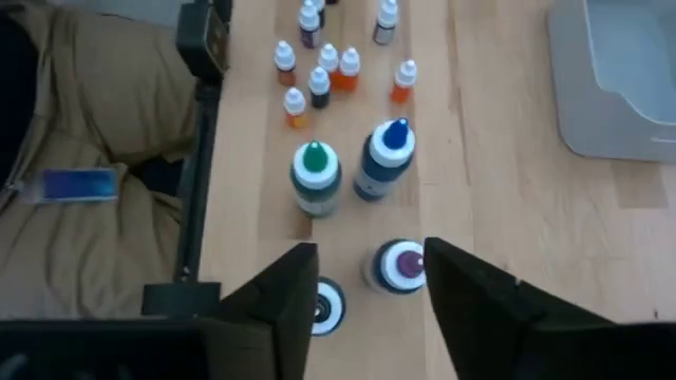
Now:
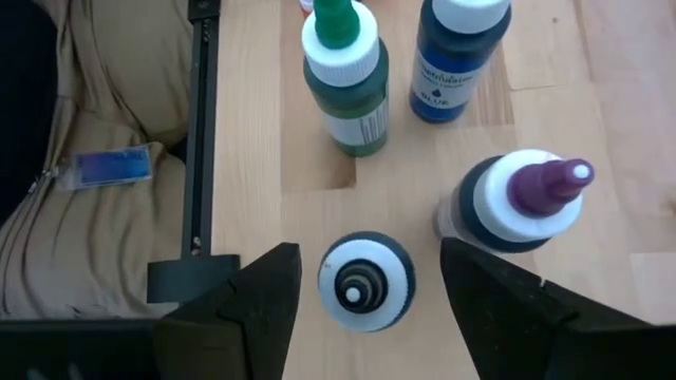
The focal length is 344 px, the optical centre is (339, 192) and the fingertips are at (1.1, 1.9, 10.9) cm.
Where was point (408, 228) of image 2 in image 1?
[344, 270]
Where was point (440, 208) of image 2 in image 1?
[367, 258]
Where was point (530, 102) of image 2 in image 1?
[430, 193]
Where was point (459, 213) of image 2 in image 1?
[374, 269]
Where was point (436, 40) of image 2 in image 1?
[371, 165]
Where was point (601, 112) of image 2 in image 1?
[471, 205]
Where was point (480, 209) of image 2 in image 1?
[383, 270]
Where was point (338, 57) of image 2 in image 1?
[314, 177]
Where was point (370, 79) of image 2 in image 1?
[330, 186]
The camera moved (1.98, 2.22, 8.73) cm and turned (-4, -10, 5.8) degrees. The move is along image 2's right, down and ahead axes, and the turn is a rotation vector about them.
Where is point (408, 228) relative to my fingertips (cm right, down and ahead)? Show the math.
Match in image 1: (344, 270)
Lens distortion: small, but the parallax is too slight for a reliable depth
Estimated depth ≈ 19.3 cm
Right of the camera = (x − centre x) × depth ÷ focal length = (408 − 339) × 19.3 ÷ 344 = 3.9 cm
Down from the camera = (y − centre y) × depth ÷ focal length = (228 − 192) × 19.3 ÷ 344 = 2.0 cm
From the fingertips = (right, down, depth) − fingertips = (3.9, 2.0, 19.3) − (1.1, 1.9, 10.9) = (2.8, 0.1, 8.4) cm
If I closed now, would that point be between the fingertips? no
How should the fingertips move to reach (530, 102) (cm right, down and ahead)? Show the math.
Match in image 1: (430, 193)
Lens distortion: small
With the camera's turn undone = (430, 193) rotated by (4, 10, -5.8) degrees = (497, 155)
Shift in y = 155 − 102 = 53 px
Pixels from centre = 155 − 192 = -37 px
Depth = (focal length × move down − pixels from centre × move ahead) ÷ shift = (344 × 2.22 − (-37) × 8.73) ÷ 53 = (763.68 − (-323.01)) ÷ 53 = 1086.69 ÷ 53 = 20.5 cm
Right of the camera ≈ 11.5 cm
Down from the camera ≈ -5.4 cm
From the fingertips = (right, down, depth) − fingertips = (11.5, -5.4, 20.5) − (1.1, 1.9, 10.9) = (10.4, -7.3, 9.6) cm
If I closed now, would that point be between the fingertips? no
